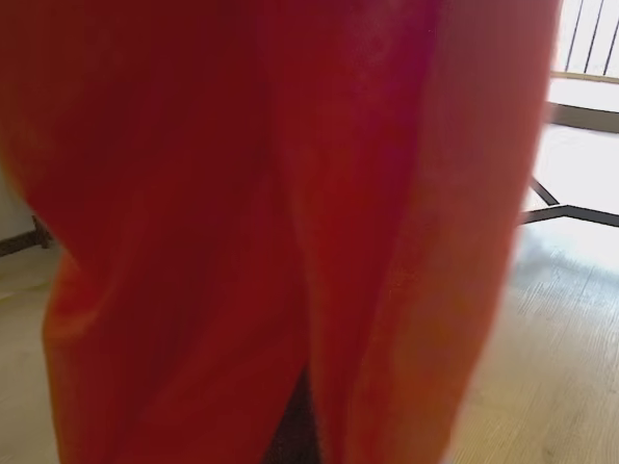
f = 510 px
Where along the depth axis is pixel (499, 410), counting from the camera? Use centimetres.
approx. 86.4 cm

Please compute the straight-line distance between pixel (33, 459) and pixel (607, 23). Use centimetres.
approx. 327.2 cm

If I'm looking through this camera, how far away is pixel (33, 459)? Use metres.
approx. 0.785 m

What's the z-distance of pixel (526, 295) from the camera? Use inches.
approx. 47.5 in

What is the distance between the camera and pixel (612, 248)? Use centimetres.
approx. 145.2 cm

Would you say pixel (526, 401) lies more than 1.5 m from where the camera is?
nope

